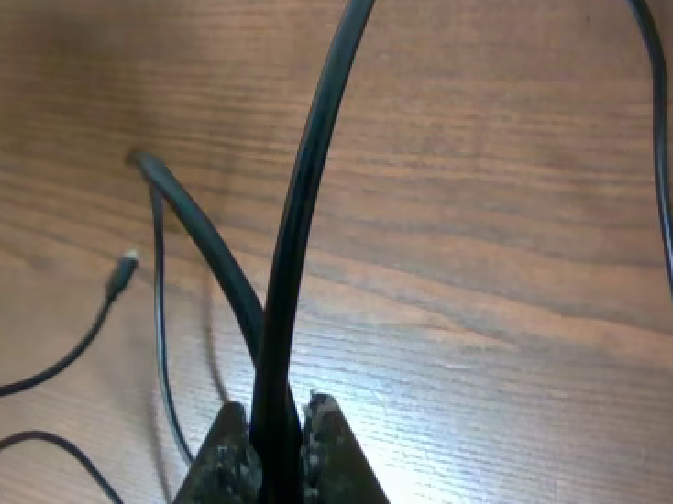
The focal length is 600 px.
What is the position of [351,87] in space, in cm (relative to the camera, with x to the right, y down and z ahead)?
(0.7, -8.5, 31.0)

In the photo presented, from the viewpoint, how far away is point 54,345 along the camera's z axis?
35.8cm

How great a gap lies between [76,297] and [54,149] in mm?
94

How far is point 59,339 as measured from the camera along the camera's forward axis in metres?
0.357

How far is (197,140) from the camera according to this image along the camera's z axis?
0.330 meters

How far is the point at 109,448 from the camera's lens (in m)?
0.353

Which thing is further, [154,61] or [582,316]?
[154,61]

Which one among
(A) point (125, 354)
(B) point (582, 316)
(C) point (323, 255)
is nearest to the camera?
(B) point (582, 316)

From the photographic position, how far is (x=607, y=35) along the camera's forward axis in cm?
28.4

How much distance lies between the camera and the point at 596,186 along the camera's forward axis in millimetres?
288

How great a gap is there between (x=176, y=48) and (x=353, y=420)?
0.750ft

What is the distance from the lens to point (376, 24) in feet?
1.002

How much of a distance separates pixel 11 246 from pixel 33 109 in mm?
89

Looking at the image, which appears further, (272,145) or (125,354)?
(125,354)

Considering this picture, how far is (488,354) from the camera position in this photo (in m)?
0.302

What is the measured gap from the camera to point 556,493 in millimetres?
299

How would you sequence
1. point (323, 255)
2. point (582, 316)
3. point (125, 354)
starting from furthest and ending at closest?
point (125, 354)
point (323, 255)
point (582, 316)

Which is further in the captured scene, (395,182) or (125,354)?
(125,354)

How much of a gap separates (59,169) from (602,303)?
12.15 inches

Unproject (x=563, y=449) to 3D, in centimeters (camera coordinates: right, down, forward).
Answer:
(10.6, 9.4, 29.7)

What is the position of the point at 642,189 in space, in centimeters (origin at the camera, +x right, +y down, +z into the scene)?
(13.6, -2.8, 28.4)

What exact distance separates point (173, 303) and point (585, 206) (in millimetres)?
221
